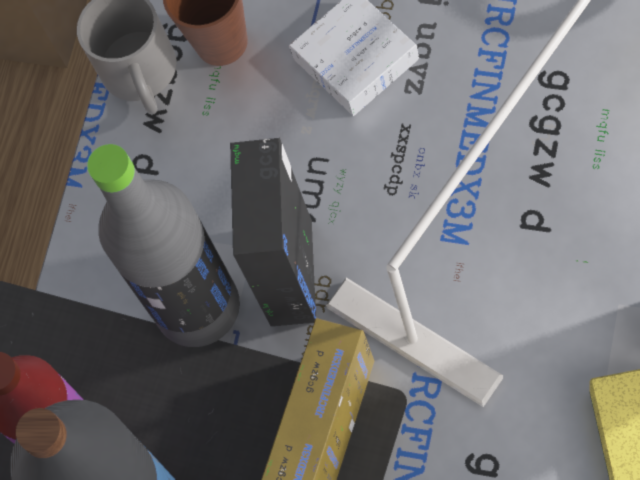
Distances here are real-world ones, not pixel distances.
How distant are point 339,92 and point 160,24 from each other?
0.171 metres

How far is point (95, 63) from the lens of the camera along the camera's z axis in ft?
4.953

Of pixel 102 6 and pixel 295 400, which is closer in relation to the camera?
pixel 295 400

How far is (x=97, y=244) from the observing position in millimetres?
1514

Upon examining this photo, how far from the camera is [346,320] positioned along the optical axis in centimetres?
145.1

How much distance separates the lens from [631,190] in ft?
4.791

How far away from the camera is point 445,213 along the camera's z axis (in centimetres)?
147.7

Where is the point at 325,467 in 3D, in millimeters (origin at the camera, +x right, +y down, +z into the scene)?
(4, 180, 1350)

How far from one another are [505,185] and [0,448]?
0.490 metres

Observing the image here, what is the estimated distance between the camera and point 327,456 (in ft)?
4.419

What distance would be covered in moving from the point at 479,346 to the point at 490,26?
0.996 ft

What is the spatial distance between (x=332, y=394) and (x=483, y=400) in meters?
0.136

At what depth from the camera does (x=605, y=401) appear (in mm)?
1360

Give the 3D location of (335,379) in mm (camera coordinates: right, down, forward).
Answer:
(12, 111, 1348)

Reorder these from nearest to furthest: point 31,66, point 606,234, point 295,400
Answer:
1. point 295,400
2. point 606,234
3. point 31,66

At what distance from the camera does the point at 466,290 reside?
1.448 m

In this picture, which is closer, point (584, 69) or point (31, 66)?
point (584, 69)
